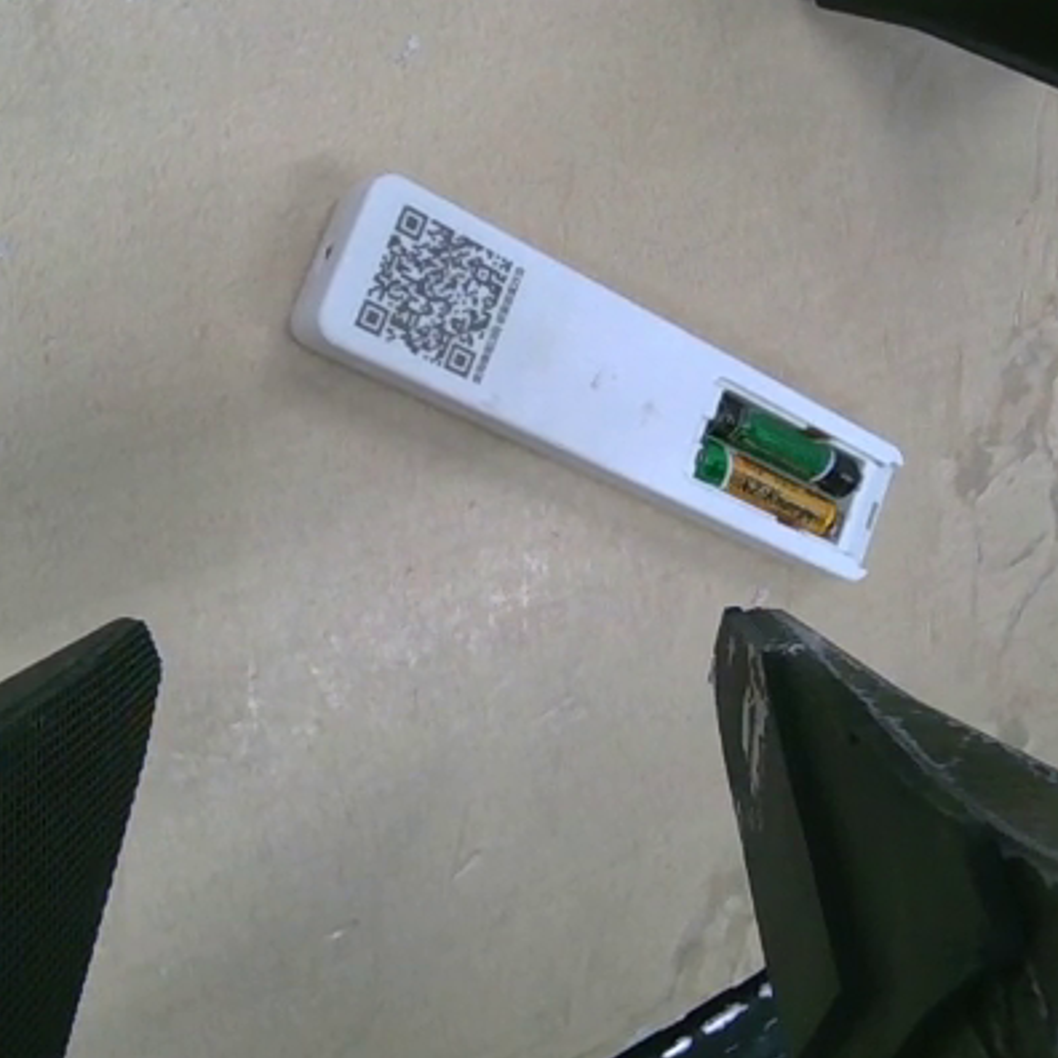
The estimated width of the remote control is 1.4 inches.
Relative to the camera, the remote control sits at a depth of 9.1 inches.
